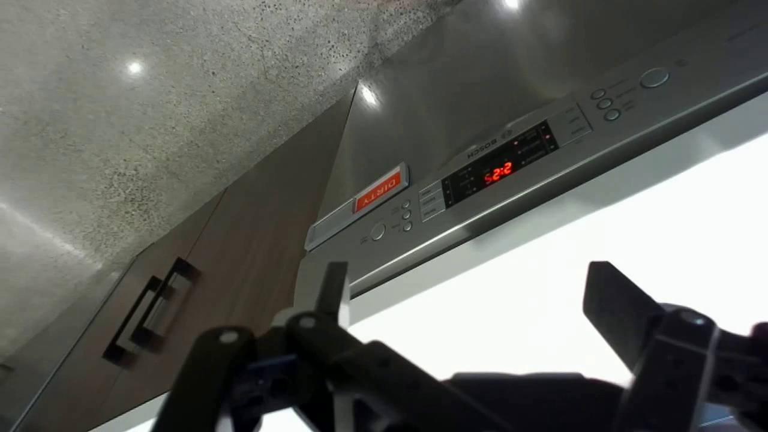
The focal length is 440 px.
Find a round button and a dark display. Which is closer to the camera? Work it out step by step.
Round button: at (612, 114), depth ≈ 36.9 cm
Dark display: at (534, 143), depth ≈ 41.1 cm
Compare the depths: 36.9 < 41.1
Closer to the camera: round button
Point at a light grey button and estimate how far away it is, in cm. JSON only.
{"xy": [654, 77], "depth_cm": 36.3}
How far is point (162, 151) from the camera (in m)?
1.160
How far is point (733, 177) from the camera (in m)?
0.318
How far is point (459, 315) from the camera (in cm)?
44.5
